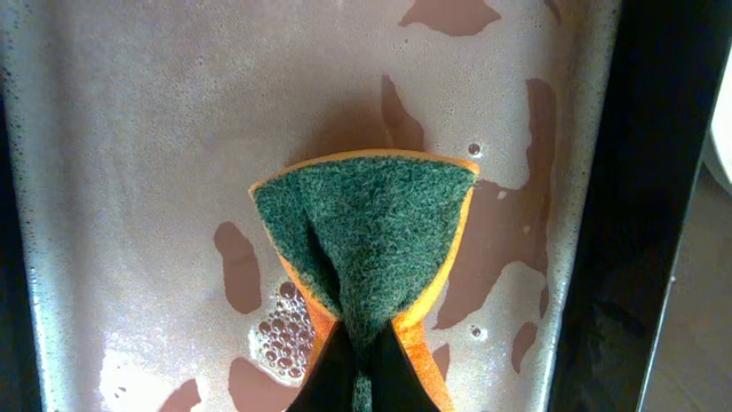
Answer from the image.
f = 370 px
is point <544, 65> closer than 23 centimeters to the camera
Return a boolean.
True

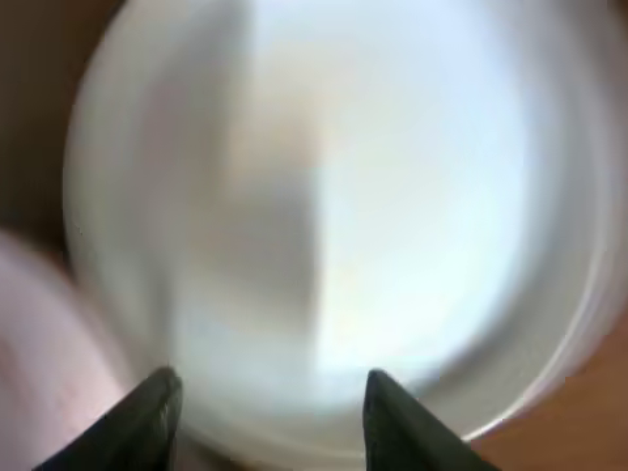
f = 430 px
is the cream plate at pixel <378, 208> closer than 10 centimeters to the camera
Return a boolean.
False

